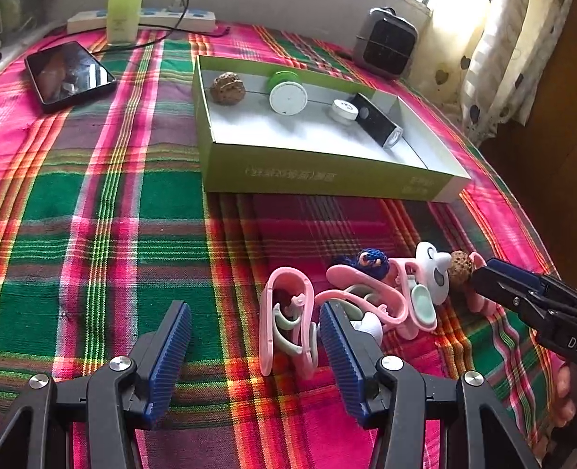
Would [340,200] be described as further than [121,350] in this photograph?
Yes

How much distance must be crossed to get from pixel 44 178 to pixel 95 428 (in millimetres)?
161

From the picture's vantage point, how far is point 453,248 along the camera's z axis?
22.2cm

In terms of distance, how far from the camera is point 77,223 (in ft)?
0.411

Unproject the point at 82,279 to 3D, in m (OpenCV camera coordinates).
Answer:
(-0.096, 0.022, 0.110)

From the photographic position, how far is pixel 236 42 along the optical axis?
1.207ft

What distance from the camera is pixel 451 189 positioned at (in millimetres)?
241

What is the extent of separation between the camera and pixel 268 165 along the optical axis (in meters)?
0.160

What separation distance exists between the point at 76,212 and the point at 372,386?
0.528 feet

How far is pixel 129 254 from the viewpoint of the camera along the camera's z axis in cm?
12.8

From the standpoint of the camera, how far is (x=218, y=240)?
0.151 m

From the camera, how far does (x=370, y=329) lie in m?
0.123

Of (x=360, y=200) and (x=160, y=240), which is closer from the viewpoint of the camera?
(x=160, y=240)

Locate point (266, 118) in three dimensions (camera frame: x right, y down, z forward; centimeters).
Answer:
(-1.7, -10.0, 23.8)

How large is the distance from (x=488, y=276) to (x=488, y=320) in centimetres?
5.1

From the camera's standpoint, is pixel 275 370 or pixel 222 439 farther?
pixel 275 370

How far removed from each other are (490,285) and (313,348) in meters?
0.135

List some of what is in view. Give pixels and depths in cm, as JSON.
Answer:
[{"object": "phone", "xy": [68, 74], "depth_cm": 18.9}]
